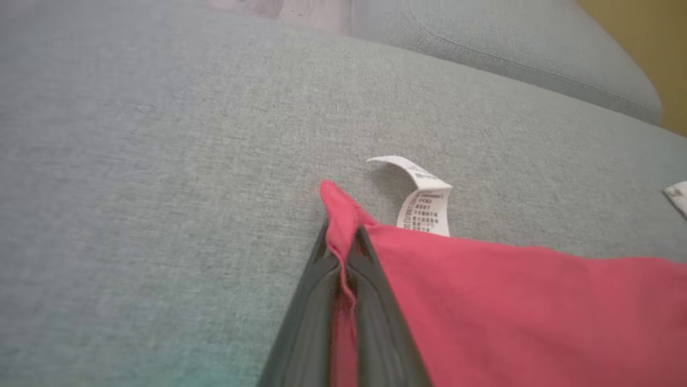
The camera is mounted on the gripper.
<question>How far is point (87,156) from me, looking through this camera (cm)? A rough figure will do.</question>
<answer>~11 centimeters</answer>
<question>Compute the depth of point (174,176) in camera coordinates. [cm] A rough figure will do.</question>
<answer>~11 centimeters</answer>
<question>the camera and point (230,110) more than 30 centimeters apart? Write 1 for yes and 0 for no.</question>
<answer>0</answer>
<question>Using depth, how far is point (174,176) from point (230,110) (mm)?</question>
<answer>~48 millimeters</answer>
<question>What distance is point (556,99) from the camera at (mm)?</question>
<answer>~235 millimeters</answer>
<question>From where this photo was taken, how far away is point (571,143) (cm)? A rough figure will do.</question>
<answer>~19 centimeters</answer>
